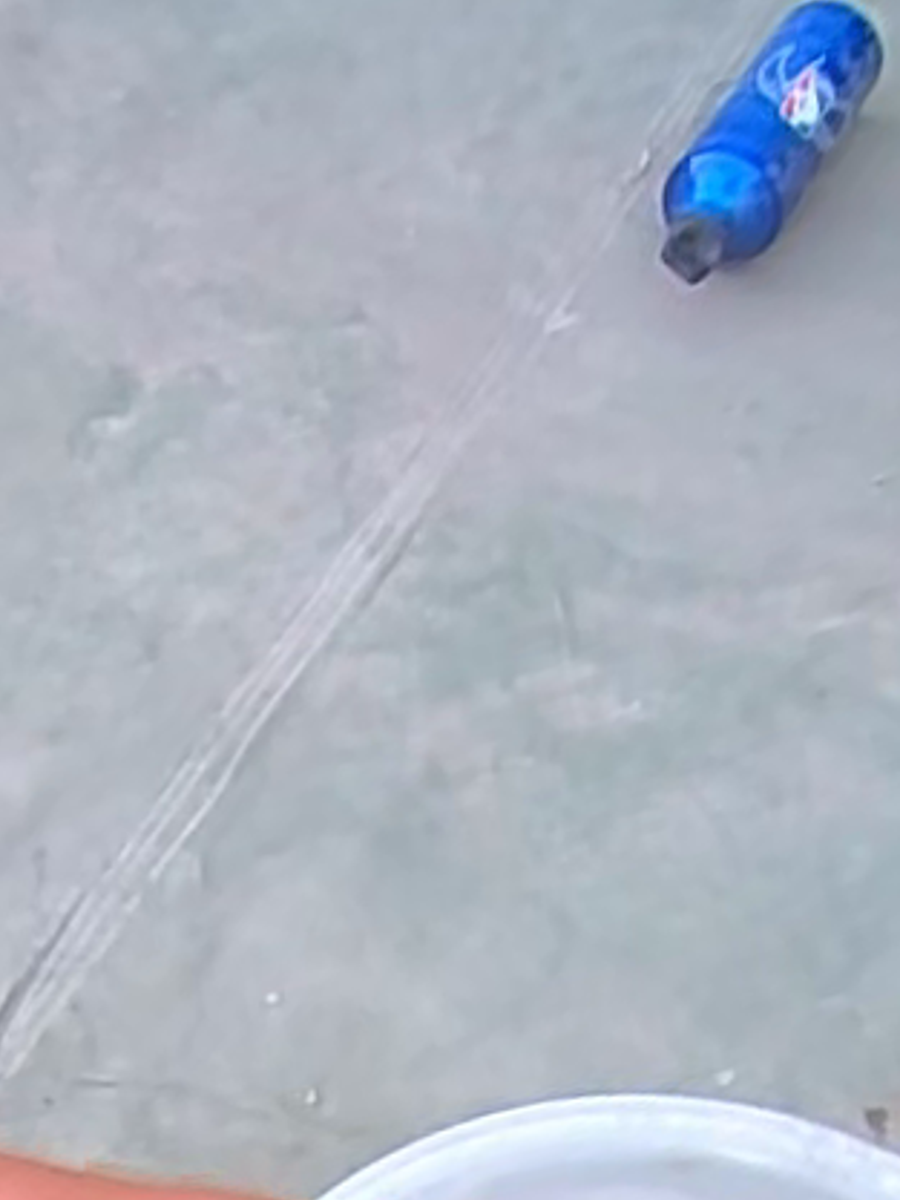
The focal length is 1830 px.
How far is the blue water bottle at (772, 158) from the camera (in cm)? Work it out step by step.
Edges: (862, 10), (671, 273)
Physical size ≈ 17.8 cm
Size in the image = √((862 − 671)² + (273 − 10)²) = 325 px
Distance from the camera = focal length × physical size / size in the image = 1830 × 17.8 / 325 = 100.2 cm
